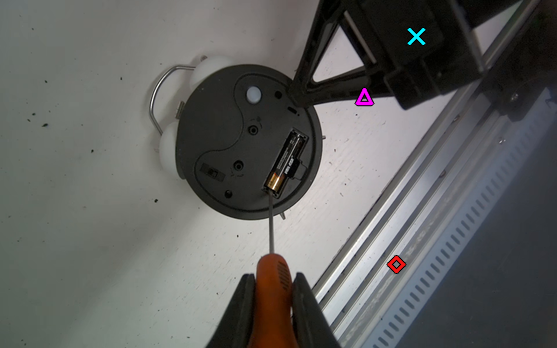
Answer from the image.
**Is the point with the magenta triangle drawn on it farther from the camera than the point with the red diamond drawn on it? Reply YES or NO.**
NO.

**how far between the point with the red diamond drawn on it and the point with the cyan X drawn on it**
Approx. 248 mm.

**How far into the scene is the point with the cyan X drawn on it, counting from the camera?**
Approx. 72 mm.

